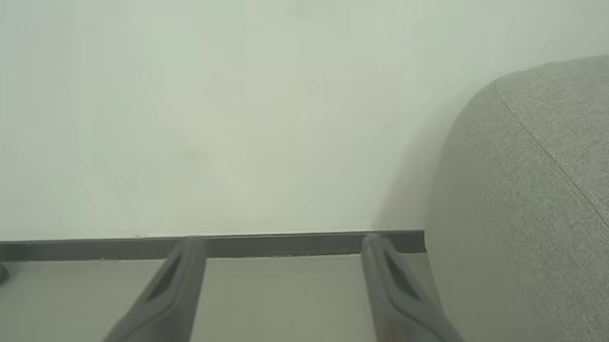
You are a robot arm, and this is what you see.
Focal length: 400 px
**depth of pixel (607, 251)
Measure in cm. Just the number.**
21.1

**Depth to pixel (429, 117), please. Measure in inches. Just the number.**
20.8

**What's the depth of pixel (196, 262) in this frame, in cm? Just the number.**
10.1

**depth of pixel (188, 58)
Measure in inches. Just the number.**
20.5

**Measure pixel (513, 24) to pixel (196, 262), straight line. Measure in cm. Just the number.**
47.7

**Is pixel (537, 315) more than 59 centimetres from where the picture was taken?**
Nope

